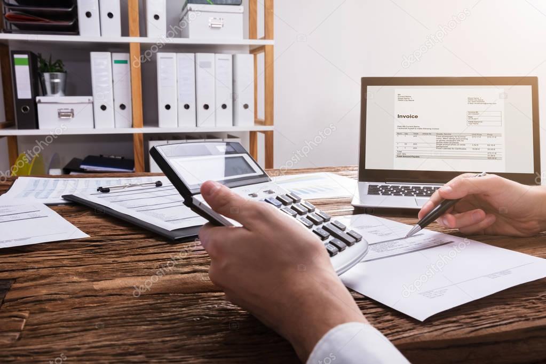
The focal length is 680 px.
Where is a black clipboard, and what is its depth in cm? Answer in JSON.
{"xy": [143, 224], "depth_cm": 96.5}
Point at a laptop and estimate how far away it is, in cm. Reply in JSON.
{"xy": [442, 136], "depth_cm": 122.8}
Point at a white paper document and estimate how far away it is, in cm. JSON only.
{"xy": [149, 205], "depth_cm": 106.4}
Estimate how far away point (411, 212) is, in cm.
106.9
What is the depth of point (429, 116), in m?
1.24
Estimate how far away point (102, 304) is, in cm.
73.7
